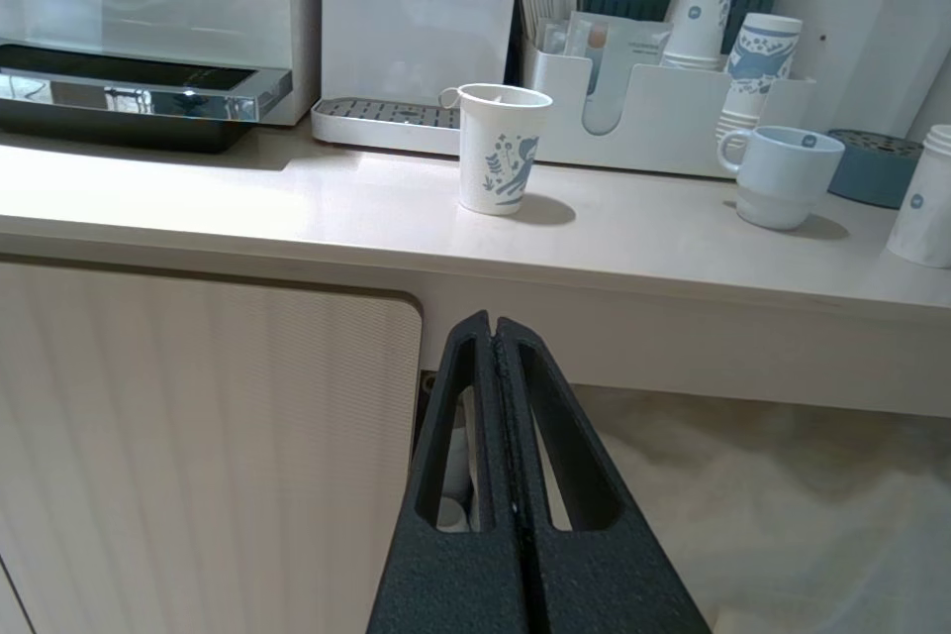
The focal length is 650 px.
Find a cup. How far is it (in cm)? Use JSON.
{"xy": [786, 169], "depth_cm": 54.1}
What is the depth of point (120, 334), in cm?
49.3
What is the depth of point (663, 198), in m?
0.614
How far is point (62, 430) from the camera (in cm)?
55.0
